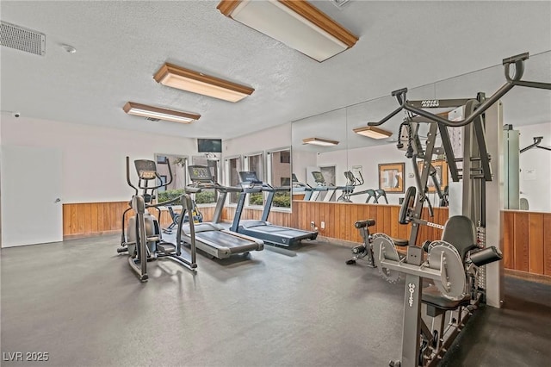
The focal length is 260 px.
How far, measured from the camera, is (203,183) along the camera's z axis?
16.6ft

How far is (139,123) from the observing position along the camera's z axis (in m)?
6.36

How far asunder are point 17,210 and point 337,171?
6758mm

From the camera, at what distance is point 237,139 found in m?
8.35

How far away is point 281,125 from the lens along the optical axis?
21.8 feet

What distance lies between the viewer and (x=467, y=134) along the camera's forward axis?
2.66 m

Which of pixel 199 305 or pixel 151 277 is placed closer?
pixel 199 305

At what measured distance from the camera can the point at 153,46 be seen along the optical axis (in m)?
2.83

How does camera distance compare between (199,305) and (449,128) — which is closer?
(199,305)

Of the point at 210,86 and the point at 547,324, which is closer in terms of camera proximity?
the point at 547,324

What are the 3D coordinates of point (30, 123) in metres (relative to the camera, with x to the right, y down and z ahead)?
(-5.42, -1.32, 5.78)

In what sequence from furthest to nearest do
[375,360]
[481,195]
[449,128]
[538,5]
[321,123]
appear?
[321,123] > [449,128] > [481,195] > [538,5] > [375,360]

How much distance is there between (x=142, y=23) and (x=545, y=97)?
15.8 feet

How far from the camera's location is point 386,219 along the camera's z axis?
15.0 ft

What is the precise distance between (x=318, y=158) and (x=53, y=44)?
4.63m

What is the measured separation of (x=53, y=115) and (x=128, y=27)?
177 inches

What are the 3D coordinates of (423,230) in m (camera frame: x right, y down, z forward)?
(2.34, 0.74, 4.14)

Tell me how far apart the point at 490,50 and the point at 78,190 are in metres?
8.13

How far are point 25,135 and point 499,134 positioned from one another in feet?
27.5

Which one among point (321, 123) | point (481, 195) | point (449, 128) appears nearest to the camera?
point (481, 195)

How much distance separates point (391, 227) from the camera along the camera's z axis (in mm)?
4496

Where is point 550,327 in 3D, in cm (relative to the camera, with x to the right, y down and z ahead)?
(238, 125, 226)

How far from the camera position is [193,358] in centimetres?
189
